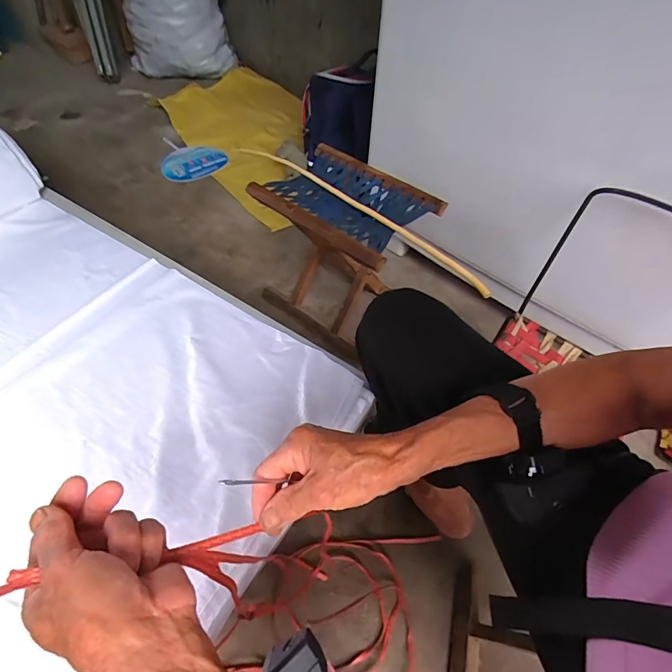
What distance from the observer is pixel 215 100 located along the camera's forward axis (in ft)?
4.173

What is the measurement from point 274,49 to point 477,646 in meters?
1.660

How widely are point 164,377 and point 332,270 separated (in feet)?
1.834

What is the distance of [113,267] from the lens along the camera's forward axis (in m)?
0.647

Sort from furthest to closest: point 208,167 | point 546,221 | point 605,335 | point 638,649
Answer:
point 208,167 → point 605,335 → point 546,221 → point 638,649

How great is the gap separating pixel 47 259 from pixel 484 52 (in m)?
0.678

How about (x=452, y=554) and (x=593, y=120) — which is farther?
(x=452, y=554)

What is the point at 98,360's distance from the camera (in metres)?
0.547

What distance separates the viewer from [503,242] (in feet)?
2.449

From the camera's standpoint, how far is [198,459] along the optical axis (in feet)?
1.576

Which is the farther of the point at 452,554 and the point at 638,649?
the point at 452,554

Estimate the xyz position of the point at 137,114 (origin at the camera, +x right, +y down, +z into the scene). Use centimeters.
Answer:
(-64.6, -71.9, 130.1)

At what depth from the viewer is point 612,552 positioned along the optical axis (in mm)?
308

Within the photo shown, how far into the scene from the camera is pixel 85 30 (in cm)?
153.9

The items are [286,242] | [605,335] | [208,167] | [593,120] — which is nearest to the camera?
[593,120]

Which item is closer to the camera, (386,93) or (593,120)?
(593,120)

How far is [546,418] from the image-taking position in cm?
32.1

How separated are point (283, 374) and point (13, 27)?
1.845 metres

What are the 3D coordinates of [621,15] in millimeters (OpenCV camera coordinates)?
(206, -232, 289)

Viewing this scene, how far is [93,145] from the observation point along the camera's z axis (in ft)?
4.046

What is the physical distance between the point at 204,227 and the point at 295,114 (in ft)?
1.608

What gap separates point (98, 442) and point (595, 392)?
52.8cm

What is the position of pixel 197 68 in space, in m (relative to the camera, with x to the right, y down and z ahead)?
(-0.473, -0.913, 1.368)
